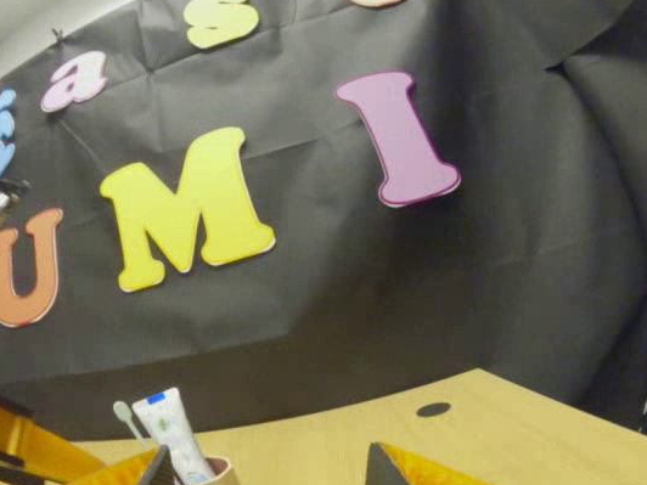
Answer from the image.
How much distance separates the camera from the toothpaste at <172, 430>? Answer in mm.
270 millimeters
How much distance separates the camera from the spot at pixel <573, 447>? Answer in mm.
283 millimeters
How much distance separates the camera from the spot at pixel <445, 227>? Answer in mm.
651 millimeters
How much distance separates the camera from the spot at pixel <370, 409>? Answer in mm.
611 millimeters
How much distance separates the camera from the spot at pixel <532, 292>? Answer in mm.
613 millimeters
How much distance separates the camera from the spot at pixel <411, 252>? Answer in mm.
658 millimeters
